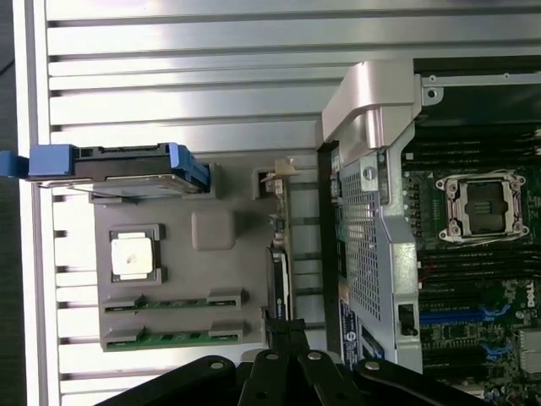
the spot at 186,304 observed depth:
14 inches.
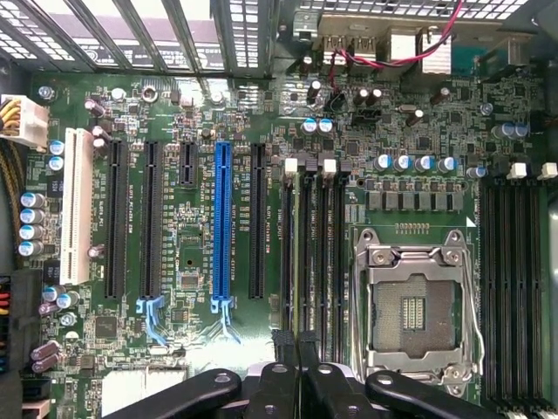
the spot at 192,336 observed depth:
8 inches.
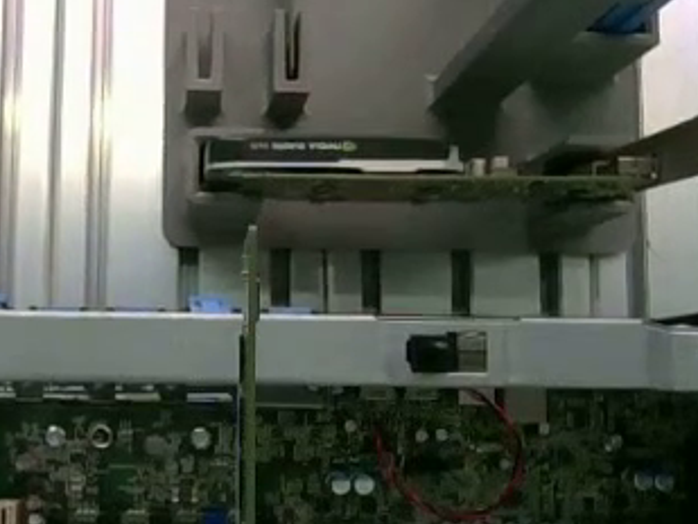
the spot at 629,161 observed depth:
13 inches.
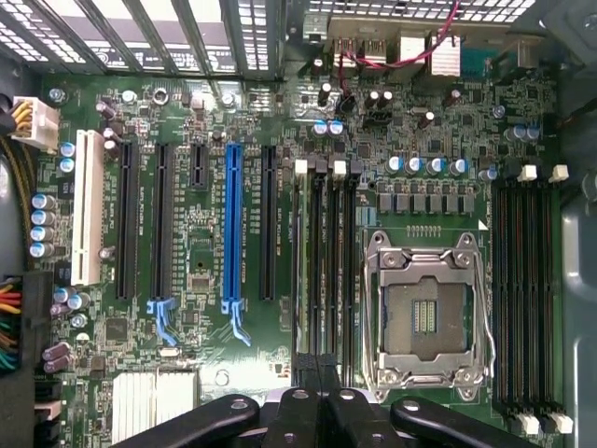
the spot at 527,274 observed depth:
9 inches.
